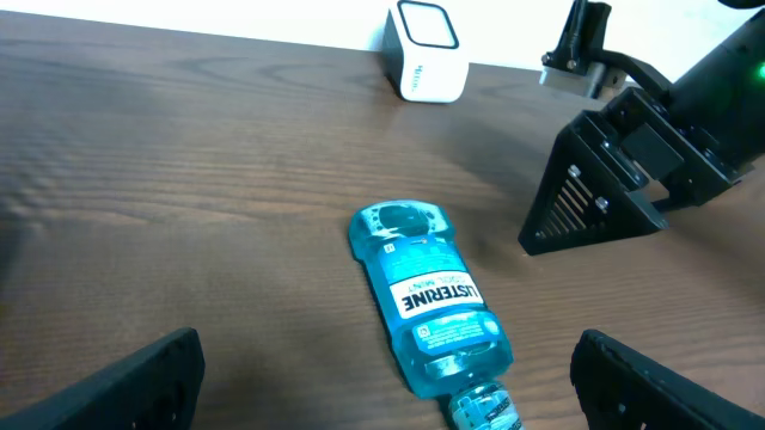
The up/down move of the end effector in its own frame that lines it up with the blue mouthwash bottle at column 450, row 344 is 0.08 m down.
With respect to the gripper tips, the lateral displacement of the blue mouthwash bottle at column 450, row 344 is 0.04 m to the right.
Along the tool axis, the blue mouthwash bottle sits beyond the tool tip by 0.09 m.
